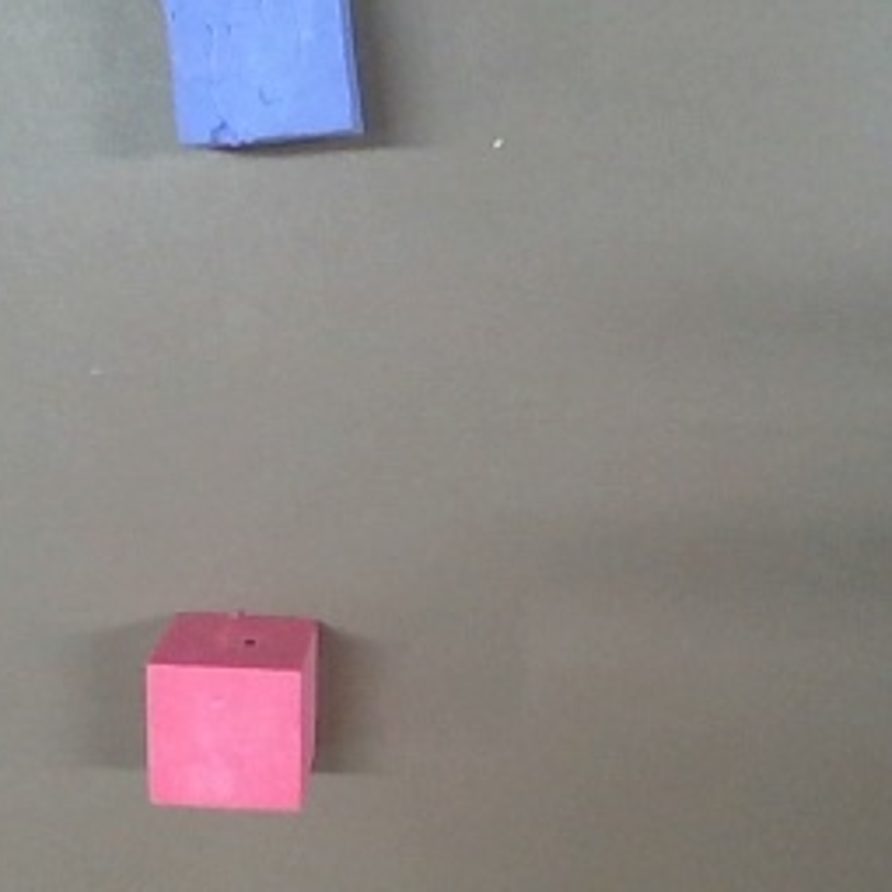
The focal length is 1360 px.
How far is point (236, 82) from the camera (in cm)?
46.3
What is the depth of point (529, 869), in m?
0.597
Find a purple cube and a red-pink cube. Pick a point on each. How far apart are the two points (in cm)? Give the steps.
Purple cube: pixel (264, 50), depth ≈ 46.0 cm
Red-pink cube: pixel (232, 715), depth ≈ 52.1 cm
Difference in the image plane ≈ 23.5 cm
Depth difference = 52.1 - 46.0 = 6.1 cm
Straight-line distance = √(difference in the image plane² + depth difference²) = √(23.5² + 6.1²) = 24.3 cm
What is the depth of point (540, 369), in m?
0.542
